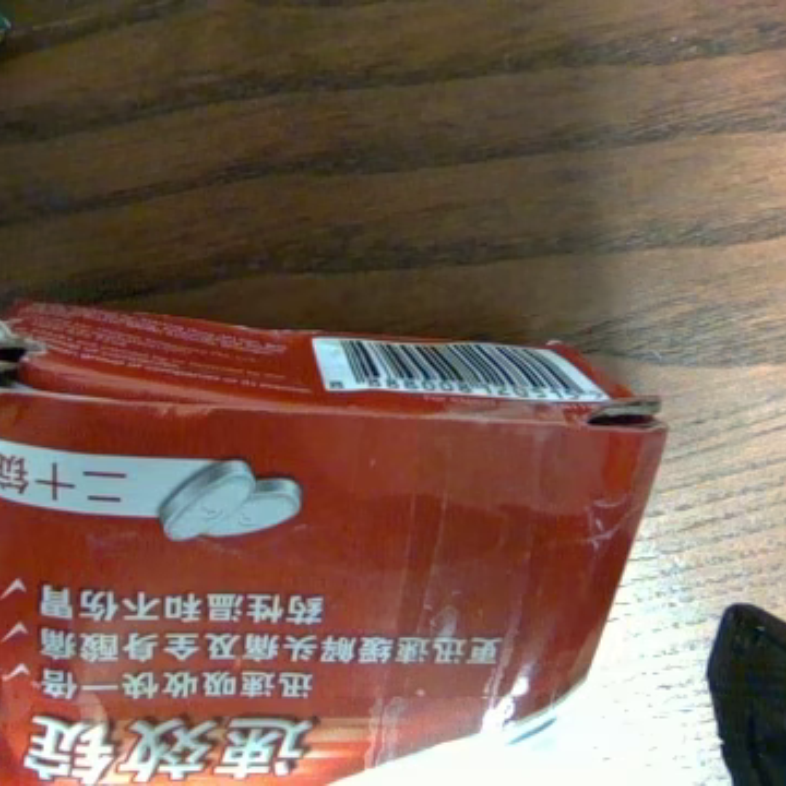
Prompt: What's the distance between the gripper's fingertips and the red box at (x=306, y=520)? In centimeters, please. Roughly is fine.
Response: 4

